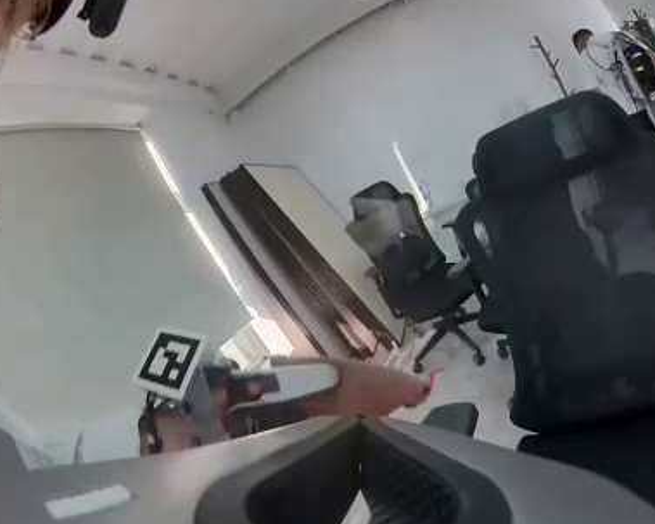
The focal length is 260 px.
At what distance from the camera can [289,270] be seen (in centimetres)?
207.2

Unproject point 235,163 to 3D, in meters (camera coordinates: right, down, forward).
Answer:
(-0.914, -0.974, 2.525)

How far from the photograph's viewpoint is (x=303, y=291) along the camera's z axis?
6.829ft

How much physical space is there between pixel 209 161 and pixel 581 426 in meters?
2.791

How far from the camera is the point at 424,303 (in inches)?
54.29

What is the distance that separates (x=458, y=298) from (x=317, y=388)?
1.223 metres

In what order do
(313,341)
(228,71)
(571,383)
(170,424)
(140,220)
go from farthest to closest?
(228,71), (313,341), (140,220), (571,383), (170,424)

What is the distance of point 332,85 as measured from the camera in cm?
238.5

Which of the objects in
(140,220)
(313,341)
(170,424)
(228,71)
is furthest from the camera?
(228,71)

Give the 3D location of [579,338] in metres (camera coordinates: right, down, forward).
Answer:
(0.487, 0.141, 0.355)

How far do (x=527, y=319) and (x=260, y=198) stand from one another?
6.231ft

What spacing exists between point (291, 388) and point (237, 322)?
166.8 cm

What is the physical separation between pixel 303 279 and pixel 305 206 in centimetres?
64.8

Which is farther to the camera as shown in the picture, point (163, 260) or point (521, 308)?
point (163, 260)

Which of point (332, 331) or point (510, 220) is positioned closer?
point (510, 220)

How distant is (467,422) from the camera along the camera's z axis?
28.3cm

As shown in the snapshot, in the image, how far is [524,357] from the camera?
1.402 feet

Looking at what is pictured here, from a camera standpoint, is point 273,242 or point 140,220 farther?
point 273,242

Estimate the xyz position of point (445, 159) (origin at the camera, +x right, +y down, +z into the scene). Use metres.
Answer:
(1.055, -0.966, 2.198)

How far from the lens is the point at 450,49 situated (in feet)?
6.261

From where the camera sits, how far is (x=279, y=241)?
2.032 meters

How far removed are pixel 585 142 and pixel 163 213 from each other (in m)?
2.129

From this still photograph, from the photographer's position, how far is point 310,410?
231mm
